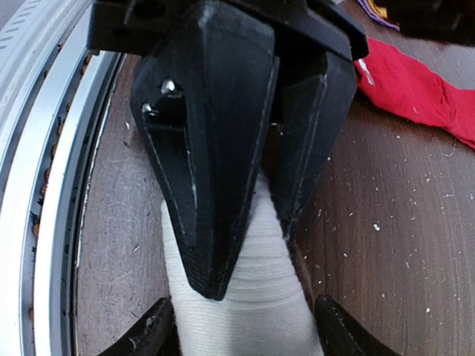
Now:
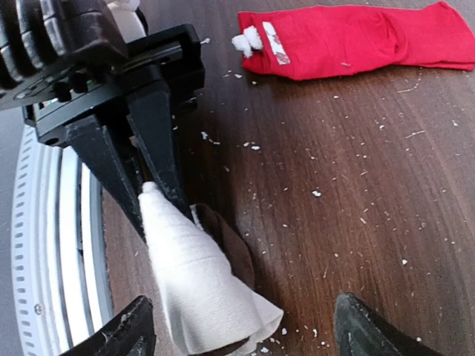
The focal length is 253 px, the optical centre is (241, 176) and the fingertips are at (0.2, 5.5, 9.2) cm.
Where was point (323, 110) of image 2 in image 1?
[388, 145]
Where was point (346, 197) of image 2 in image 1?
[398, 238]
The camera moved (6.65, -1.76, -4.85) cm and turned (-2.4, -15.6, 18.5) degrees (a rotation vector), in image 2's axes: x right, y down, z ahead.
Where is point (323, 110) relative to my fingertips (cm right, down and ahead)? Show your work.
In image 1: (388, 145)
Lens distortion: too large to triangulate
Depth ≈ 16.7 cm
Right of the camera ≈ 5.8 cm
Down from the camera ≈ -4.6 cm
Offset = (right, down, depth) - fingertips = (5.8, -4.6, 16.7) - (0.2, 5.5, 9.2) = (5.6, -10.1, 7.5) cm
Between the fingers? no
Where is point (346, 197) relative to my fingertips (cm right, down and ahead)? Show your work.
In image 1: (398, 238)
Lens distortion: too large to triangulate
Depth ≈ 14.6 cm
Right of the camera ≈ 6.5 cm
Down from the camera ≈ 1.3 cm
Offset = (right, down, depth) - fingertips = (6.5, 1.3, 14.6) - (0.2, 5.5, 9.2) = (6.3, -4.2, 5.4) cm
Between the fingers? no
